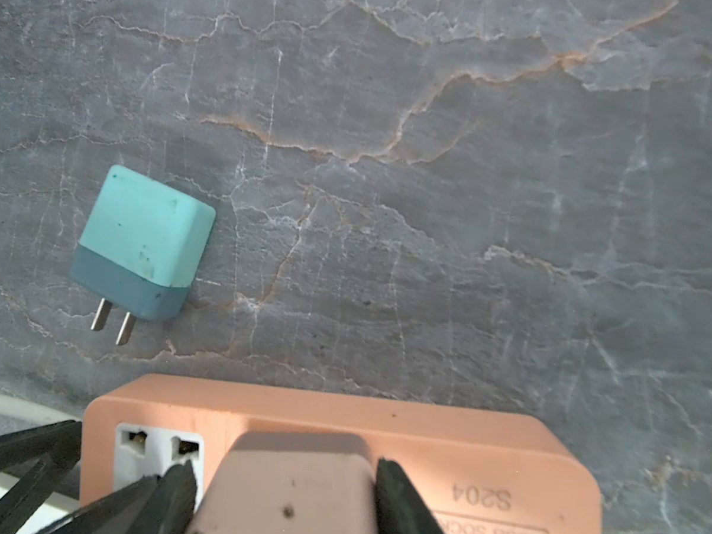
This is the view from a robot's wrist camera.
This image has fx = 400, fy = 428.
(1) Is the distance from the camera to the teal plug near (143,243) greater than the distance to the charger near (280,517)?
Solution: yes
(2) Is the distance from the camera to point (274,277) greater than the distance to point (582,498)?
Solution: yes
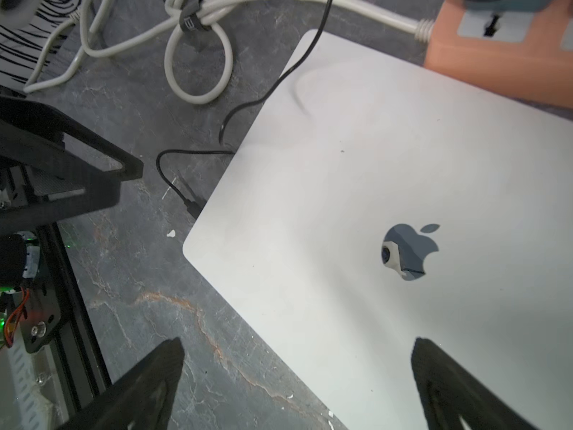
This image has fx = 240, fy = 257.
(3) Is the distance from the camera to point (116,412) greater than the distance to the white laptop near (371,149)?
Solution: no
(4) Is the distance from the camera to point (395,369) greater than the distance to point (54,368)?
Solution: no
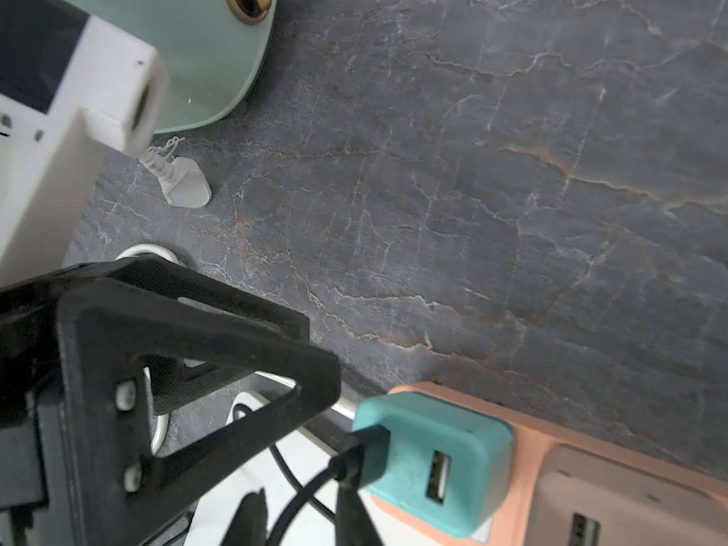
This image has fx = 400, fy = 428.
(5) Is the distance from the camera to point (622,0) greater than the distance to the teal charger near (433,463)?
Solution: yes
(6) Is the distance from the camera to point (405,472) greater than the distance to point (468,119)?
Solution: no
